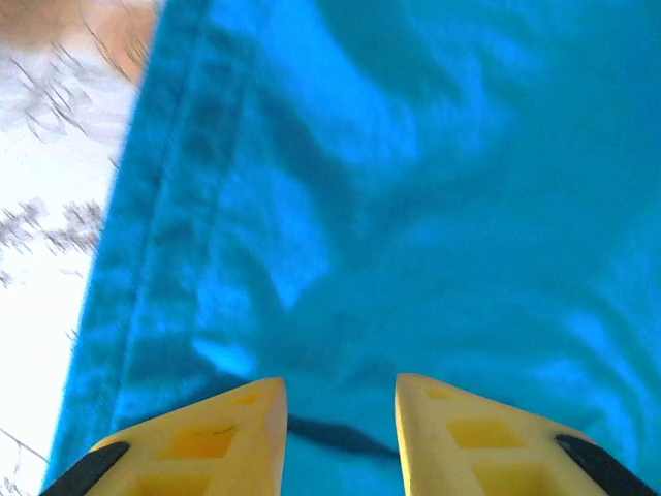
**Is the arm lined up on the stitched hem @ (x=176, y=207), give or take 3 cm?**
no

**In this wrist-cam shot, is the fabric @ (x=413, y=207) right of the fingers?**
yes

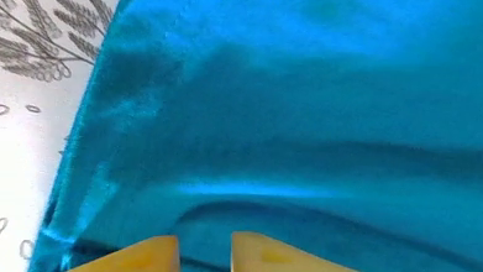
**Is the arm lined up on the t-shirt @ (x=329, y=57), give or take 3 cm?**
no

